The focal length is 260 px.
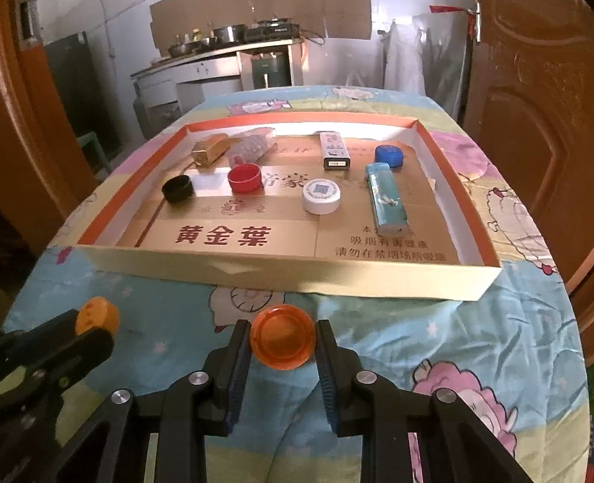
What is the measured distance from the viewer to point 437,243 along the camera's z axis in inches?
6.79

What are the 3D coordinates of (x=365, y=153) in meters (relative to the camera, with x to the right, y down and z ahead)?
(0.073, -0.095, 0.266)

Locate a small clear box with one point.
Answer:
[252, 146]

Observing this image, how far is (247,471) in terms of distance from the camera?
85 millimetres

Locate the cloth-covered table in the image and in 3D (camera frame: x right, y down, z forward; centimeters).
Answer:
(460, 351), at (9.3, 5.9, 11.8)

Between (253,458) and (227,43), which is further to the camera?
(227,43)

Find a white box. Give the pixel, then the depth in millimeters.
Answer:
[333, 149], 245 millimeters

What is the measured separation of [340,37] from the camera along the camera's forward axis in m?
1.504

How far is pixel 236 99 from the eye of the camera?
509 millimetres

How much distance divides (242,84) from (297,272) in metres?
1.740

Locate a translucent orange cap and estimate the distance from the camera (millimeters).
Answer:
(282, 341), 112 millimeters

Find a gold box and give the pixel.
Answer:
(209, 149)

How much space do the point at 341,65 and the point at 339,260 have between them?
206.1cm

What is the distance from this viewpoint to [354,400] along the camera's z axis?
0.235 feet

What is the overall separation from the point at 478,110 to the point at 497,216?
0.848m

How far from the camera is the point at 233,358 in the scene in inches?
3.42

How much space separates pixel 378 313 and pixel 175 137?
304 millimetres

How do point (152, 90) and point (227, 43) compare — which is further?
point (152, 90)

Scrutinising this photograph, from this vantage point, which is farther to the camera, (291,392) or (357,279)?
(357,279)

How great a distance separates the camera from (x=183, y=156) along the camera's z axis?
30.1cm

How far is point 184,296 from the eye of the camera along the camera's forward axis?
0.158 meters

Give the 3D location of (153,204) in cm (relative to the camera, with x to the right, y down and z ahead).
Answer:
(-13.9, -3.8, 22.9)
